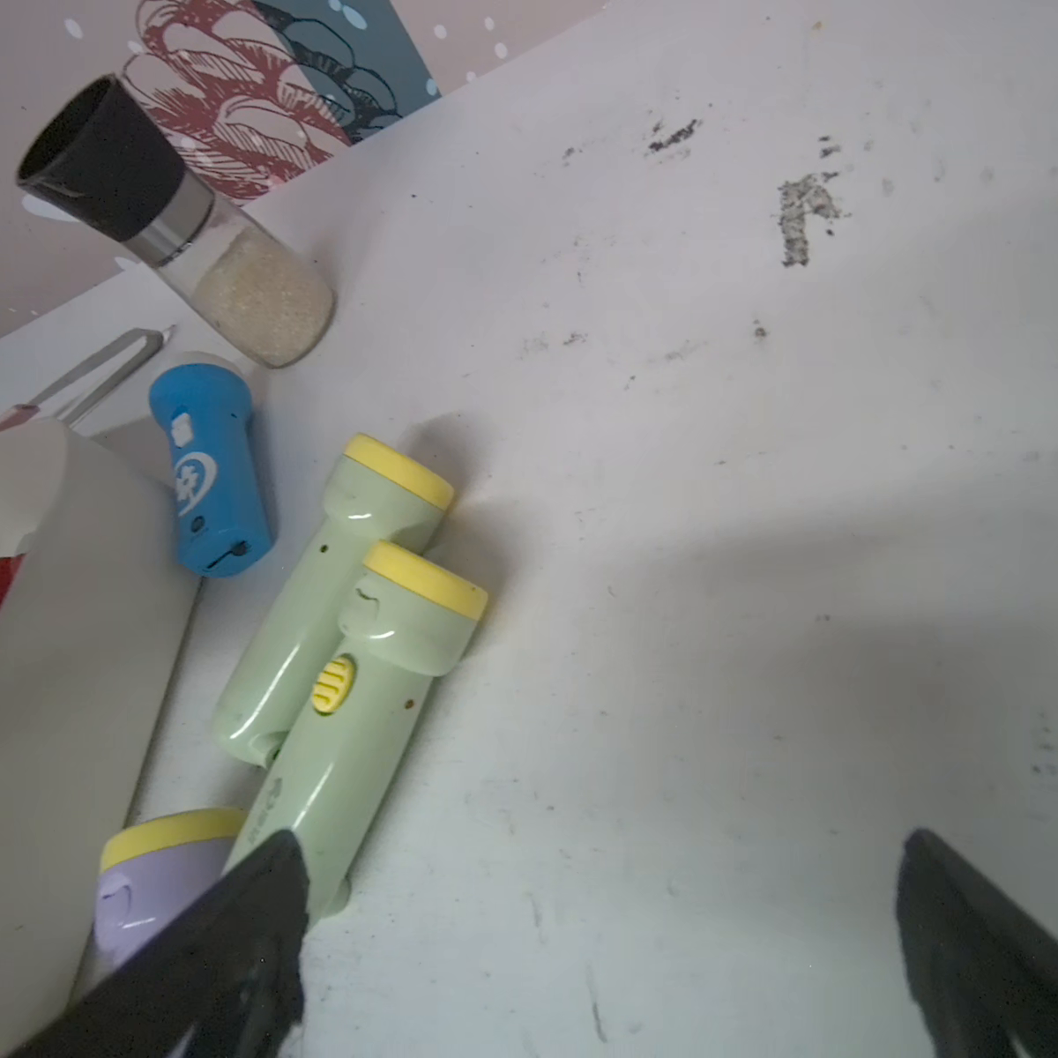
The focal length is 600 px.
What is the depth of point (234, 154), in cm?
48.8
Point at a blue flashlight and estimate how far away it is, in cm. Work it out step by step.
Pixel: (197, 398)
Edges: (193, 363), (233, 574)
Size in pixels = sqrt((233 - 193)^2 + (574 - 363)^2) = 215 px
Actual size: about 11.1 cm
Distance = focal length * actual size / size in pixels = 600 * 11.1 / 215 = 31.0 cm
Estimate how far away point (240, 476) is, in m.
0.299
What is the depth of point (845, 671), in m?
0.174
